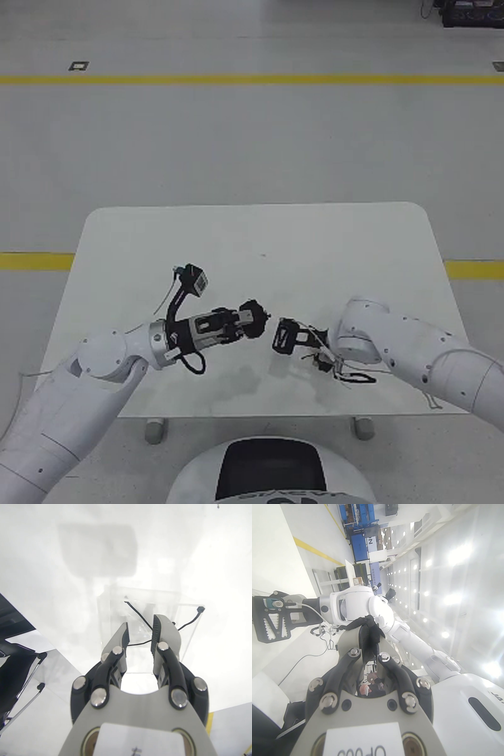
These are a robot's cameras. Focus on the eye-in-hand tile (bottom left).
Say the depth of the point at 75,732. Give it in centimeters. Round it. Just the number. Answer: 6
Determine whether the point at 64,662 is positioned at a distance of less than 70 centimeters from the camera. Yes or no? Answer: no
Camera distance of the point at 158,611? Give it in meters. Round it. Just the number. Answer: 0.14
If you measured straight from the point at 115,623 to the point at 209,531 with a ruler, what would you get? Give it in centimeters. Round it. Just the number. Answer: 15
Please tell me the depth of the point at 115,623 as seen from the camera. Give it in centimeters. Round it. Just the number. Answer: 15
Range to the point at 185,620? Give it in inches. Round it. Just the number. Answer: 6
